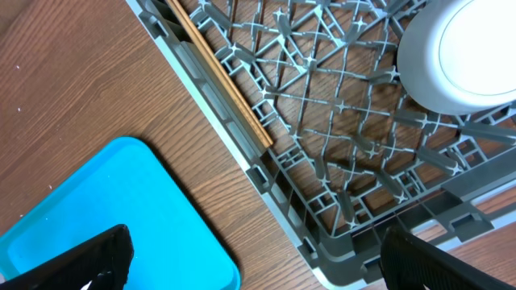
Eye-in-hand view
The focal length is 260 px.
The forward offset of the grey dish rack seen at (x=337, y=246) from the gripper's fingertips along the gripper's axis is 17.0 centimetres.
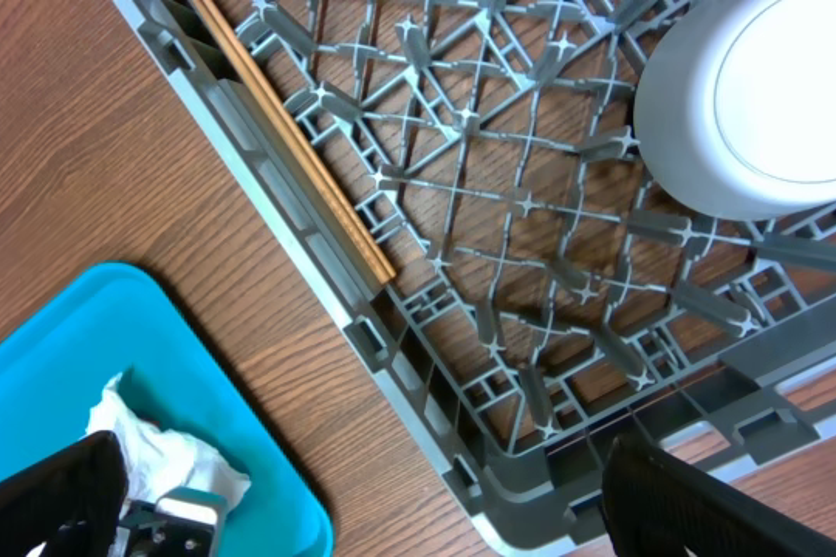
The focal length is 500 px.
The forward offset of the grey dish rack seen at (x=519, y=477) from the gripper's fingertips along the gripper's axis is 16.6 centimetres.
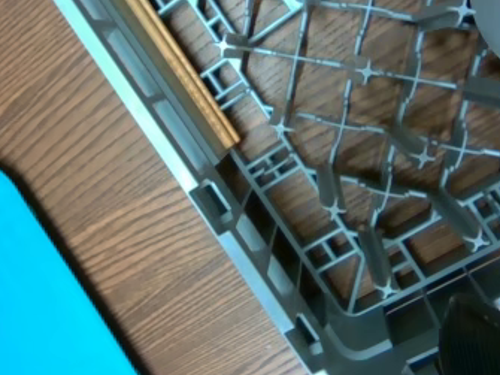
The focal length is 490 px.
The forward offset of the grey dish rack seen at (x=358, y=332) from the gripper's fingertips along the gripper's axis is 17.0 centimetres.
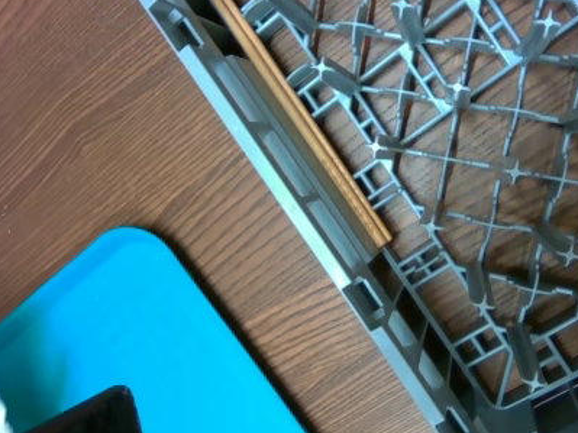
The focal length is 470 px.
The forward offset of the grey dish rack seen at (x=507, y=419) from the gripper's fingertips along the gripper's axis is 17.8 centimetres.
